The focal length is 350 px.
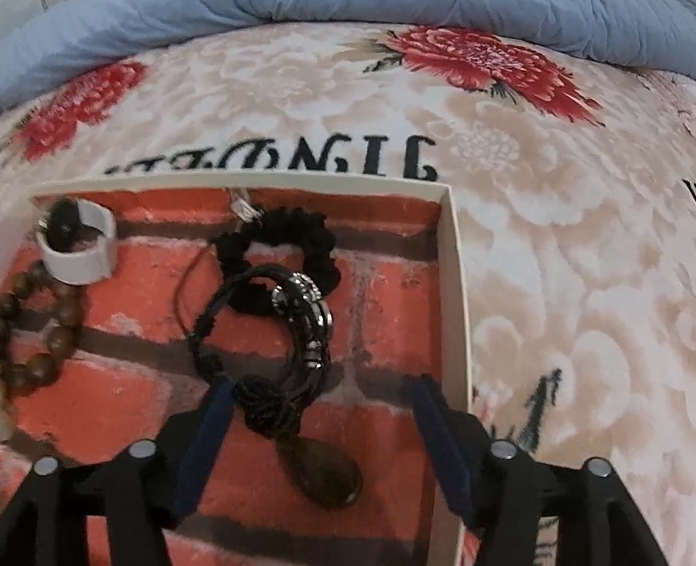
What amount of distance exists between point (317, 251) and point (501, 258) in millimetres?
108

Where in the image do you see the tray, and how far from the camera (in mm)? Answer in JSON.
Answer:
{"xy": [453, 278], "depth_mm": 161}

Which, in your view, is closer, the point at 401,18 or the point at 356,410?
the point at 356,410

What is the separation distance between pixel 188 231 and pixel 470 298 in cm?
17.1

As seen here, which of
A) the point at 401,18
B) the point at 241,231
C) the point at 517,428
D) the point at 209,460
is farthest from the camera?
the point at 401,18

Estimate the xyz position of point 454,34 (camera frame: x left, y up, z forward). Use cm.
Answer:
(-16.2, 36.0, 40.4)

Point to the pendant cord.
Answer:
(315,460)

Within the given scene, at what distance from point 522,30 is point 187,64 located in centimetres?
49.8

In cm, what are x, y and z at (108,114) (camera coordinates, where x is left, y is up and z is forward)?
(28.0, 20.3, 31.4)

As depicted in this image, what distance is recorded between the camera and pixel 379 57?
1.129ft

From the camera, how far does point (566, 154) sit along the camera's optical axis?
0.242m

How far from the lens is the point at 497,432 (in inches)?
5.72

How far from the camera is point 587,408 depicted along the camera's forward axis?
14.5 centimetres

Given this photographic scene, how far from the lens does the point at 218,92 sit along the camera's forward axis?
304 millimetres

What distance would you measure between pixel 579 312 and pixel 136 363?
0.246m

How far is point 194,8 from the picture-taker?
377 mm

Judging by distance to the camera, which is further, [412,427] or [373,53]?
[373,53]

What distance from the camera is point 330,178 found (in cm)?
18.8

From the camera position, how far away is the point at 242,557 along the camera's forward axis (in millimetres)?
110
